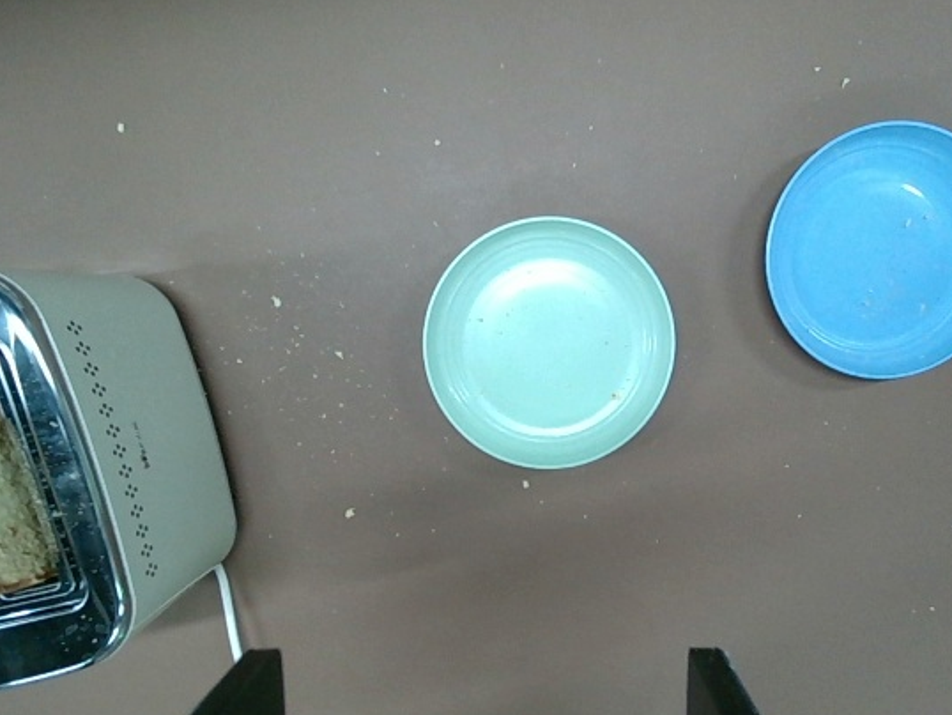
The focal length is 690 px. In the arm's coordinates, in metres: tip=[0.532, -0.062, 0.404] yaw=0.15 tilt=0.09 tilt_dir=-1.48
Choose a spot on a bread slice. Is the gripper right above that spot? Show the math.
Bread slice: at (7, 551)
Spot straight below the gripper: (521, 394)
Error right in the picture ~ -0.289 m
Error up in the picture ~ -0.056 m
Picture right, in the arm's axes = (cos(yaw), sin(yaw)) = (cos(0.15), sin(0.15)) = (0.989, 0.149)
Picture up, in the arm's axes = (-sin(yaw), cos(yaw)) = (-0.149, 0.989)
Move = error right * picture right + error up * picture up = -0.289 * (0.989, 0.149) + (-0.056) * (-0.149, 0.989) = (-0.277, -0.098) m
New position = tip + move = (0.532, -0.062) + (-0.277, -0.098) = (0.255, -0.160) m
Distance to move = sqrt((-0.277)**2 + (-0.098)**2) = 0.294 m
Lined up (within 0.02 m)? 0.294 >= 0.02, so no
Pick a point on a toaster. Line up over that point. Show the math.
Toaster: at (84, 360)
Spot straight below the gripper: (521, 394)
Error right in the picture ~ -0.261 m
Error up in the picture ~ 0.049 m
Picture right, in the arm's axes = (cos(yaw), sin(yaw)) = (cos(0.15), sin(0.15)) = (0.989, 0.149)
Picture up, in the arm's axes = (-sin(yaw), cos(yaw)) = (-0.149, 0.989)
Move = error right * picture right + error up * picture up = -0.261 * (0.989, 0.149) + 0.049 * (-0.149, 0.989) = (-0.265, 0.010) m
New position = tip + move = (0.532, -0.062) + (-0.265, 0.010) = (0.267, -0.052) m
Distance to move = sqrt((-0.265)**2 + 0.010**2) = 0.265 m
Lined up already (within 0.02 m)? 0.265 >= 0.02, so no
